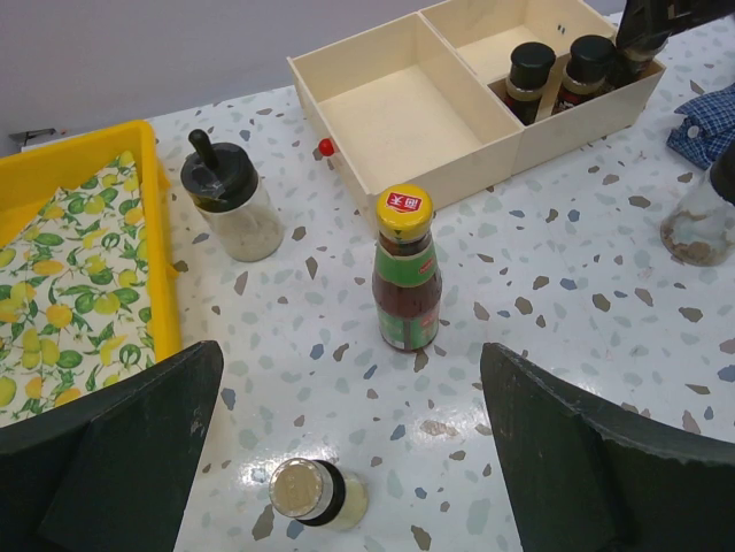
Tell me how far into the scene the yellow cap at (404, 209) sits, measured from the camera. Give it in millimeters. That's 250 millimeters.
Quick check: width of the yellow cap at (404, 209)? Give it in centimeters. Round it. About 3 centimeters.
